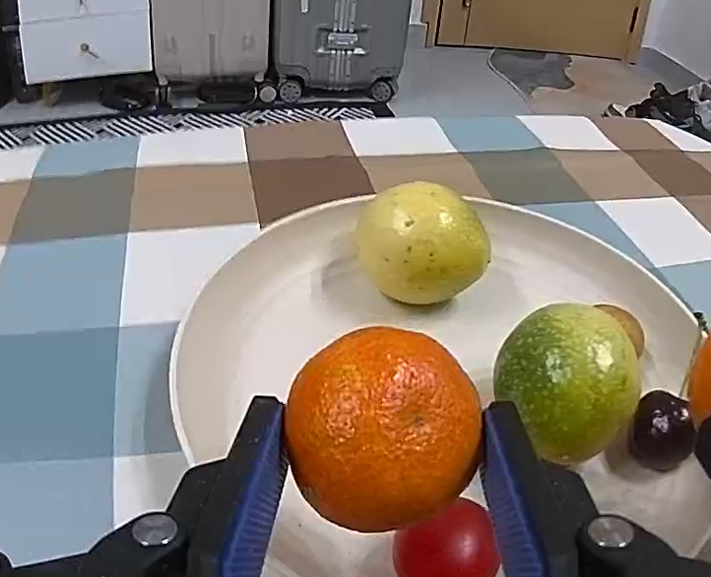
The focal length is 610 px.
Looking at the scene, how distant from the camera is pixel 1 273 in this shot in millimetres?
249

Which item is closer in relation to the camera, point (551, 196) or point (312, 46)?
point (551, 196)

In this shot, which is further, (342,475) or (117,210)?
(117,210)

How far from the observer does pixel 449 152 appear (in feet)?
1.21

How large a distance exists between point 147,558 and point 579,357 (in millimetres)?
133

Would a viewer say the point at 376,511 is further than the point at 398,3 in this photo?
No

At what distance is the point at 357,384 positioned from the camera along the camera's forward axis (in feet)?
0.36

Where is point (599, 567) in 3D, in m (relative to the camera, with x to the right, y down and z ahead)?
(0.033, 0.039, 0.073)

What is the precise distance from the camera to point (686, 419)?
178mm

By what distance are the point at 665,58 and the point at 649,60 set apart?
73 mm

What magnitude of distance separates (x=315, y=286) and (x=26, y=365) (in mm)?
123

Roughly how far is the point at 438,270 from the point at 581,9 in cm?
218.3

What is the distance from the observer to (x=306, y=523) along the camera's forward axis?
171mm

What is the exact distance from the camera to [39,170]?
31.8cm

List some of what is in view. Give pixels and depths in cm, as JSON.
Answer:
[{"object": "wide cream ceramic plate", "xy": [252, 351], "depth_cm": 21.9}, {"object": "round orange mandarin", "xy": [385, 429], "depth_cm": 10.5}, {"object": "dark cherry", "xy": [663, 429], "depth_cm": 17.9}, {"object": "yellow-green fruit", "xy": [421, 244], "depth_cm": 22.0}, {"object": "green-yellow round fruit", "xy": [564, 382], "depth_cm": 16.5}, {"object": "small red tomato", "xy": [446, 552], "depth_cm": 13.9}]

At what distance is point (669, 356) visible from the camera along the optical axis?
218 mm

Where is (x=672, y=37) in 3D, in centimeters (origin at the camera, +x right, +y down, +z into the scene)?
(122.4, -96.4, 197.4)

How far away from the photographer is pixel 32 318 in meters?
0.23
